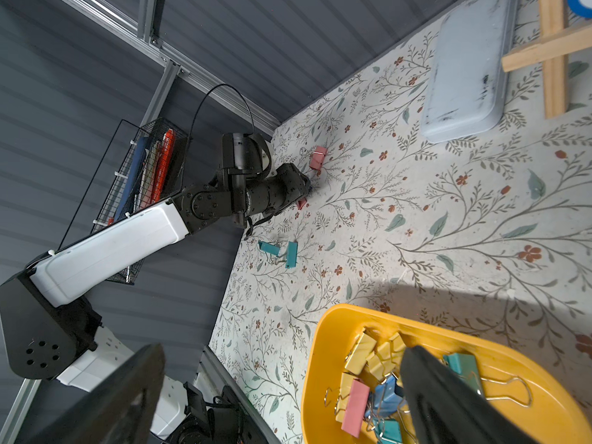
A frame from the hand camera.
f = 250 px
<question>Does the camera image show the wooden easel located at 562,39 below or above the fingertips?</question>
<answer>above</answer>
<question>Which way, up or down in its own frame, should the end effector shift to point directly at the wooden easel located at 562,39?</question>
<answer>up</answer>
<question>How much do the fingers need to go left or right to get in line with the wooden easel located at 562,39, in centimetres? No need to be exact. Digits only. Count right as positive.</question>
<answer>+22</answer>
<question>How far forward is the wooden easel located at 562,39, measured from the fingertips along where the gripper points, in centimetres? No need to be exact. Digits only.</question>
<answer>18</answer>
